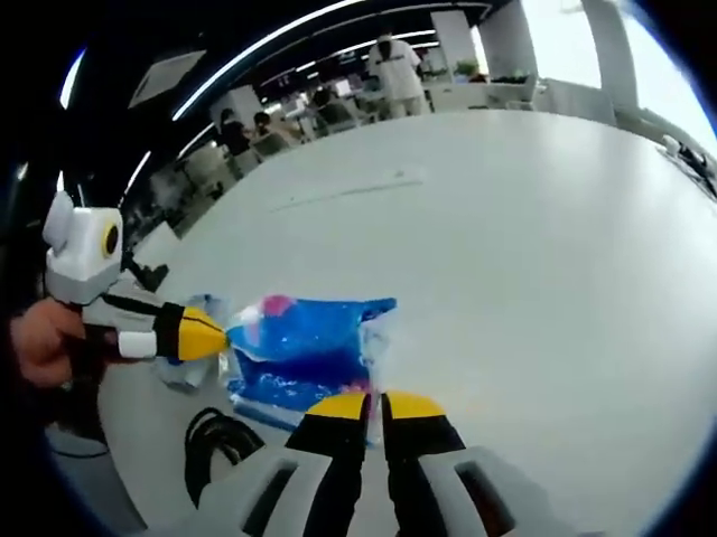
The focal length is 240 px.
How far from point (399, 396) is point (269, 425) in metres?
0.11

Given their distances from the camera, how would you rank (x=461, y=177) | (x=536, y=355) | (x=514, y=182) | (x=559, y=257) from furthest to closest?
(x=461, y=177) > (x=514, y=182) > (x=559, y=257) > (x=536, y=355)

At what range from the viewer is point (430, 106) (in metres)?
2.21

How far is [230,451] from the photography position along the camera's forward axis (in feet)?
0.39

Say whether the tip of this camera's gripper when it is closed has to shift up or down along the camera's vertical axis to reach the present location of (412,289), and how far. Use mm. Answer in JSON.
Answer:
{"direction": "up", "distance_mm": 46}

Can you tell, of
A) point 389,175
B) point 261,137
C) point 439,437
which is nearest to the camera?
point 439,437

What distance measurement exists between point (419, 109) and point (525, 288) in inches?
106.98

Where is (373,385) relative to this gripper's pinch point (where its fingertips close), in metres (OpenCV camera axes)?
(-0.008, 0.014, 0.015)

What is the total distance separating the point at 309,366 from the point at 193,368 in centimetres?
14.8

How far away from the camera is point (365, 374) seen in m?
0.14

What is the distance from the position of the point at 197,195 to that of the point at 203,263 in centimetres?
471.6

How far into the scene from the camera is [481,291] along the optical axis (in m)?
0.17

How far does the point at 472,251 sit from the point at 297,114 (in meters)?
3.61

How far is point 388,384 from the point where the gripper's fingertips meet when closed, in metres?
0.02

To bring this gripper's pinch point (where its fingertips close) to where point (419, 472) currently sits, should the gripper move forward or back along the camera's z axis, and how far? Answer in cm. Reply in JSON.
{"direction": "back", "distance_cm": 8.0}

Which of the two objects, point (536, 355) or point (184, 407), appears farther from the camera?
point (184, 407)

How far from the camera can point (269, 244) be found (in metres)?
0.32

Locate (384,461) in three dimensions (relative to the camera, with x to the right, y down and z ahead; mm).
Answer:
(9, 106, 107)

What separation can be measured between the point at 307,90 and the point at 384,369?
11.956ft

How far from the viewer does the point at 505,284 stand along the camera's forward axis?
0.16 meters

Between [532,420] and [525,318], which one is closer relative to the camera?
[532,420]

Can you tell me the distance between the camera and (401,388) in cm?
13.7

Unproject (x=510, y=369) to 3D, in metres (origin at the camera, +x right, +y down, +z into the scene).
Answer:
(0.088, 0.057, 0.121)

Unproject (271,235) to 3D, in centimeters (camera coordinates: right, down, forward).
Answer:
(-14.9, -6.5, 33.8)

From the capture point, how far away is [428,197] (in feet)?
0.91

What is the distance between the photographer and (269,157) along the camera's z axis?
2363 mm
